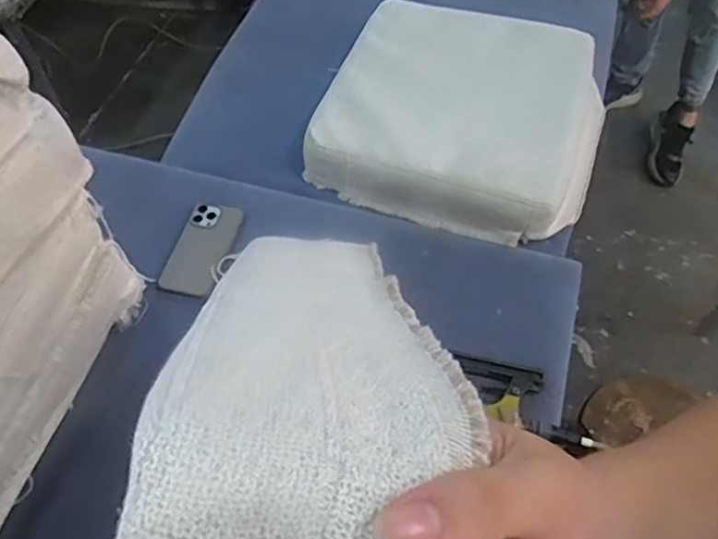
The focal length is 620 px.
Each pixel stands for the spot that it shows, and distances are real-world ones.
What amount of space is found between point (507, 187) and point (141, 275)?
0.596 metres

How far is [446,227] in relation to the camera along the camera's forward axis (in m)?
1.042

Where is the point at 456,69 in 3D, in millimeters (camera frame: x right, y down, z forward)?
(180, -365, 1119)

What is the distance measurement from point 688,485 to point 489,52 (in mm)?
956

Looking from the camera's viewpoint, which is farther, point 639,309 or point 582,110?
point 639,309

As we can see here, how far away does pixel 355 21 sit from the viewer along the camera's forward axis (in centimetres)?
146.7

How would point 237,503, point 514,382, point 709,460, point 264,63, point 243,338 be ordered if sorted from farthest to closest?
point 264,63
point 514,382
point 709,460
point 243,338
point 237,503

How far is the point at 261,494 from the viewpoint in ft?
0.619

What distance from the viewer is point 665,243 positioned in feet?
6.552

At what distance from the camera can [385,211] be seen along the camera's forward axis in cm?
106.6

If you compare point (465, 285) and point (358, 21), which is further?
point (358, 21)

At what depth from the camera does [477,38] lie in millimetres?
1152

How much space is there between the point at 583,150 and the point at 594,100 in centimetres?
12.6

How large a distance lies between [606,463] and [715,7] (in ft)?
6.373

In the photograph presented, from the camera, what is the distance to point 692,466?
33.2 cm

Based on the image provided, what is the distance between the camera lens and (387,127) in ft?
3.452

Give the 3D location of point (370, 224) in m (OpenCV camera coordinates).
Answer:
(0.019, -0.072, 0.980)

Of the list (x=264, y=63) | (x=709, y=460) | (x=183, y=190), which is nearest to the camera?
(x=709, y=460)

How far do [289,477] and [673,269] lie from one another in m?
2.036

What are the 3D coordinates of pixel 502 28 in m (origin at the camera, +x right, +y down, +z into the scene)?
(0.273, -0.459, 1.161)

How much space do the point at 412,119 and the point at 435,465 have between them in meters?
0.893

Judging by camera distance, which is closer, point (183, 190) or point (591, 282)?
point (183, 190)

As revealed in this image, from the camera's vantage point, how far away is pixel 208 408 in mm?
207
